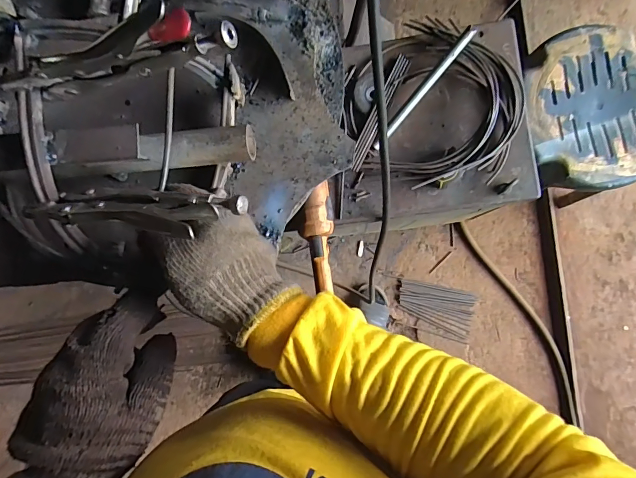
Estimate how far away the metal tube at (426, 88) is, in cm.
68.1
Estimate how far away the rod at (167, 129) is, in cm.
31.8
